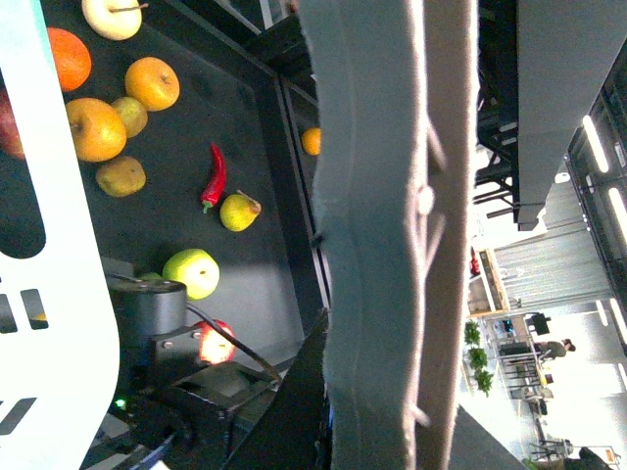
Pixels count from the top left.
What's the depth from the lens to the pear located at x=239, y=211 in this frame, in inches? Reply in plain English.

The pear located at x=239, y=211 sits 28.7 inches from the camera.

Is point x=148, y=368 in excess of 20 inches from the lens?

Nope.

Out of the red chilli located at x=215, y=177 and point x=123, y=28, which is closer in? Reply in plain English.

Between point x=123, y=28 and the red chilli located at x=215, y=177, the nearer to the camera turns out to be point x=123, y=28.

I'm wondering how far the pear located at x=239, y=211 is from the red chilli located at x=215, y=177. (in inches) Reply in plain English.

The 3D distance between the red chilli located at x=215, y=177 and the pear located at x=239, y=211 comes to 3.3 inches.

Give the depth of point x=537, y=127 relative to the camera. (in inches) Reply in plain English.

From the viewpoint of this photo, point x=537, y=127 is 25.8 inches away.

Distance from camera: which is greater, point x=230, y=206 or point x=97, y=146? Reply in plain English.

Comparing point x=97, y=146 and point x=230, y=206, the more distant object is point x=230, y=206.

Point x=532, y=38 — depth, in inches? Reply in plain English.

The distance from the camera to point x=532, y=38 is 15.4 inches.

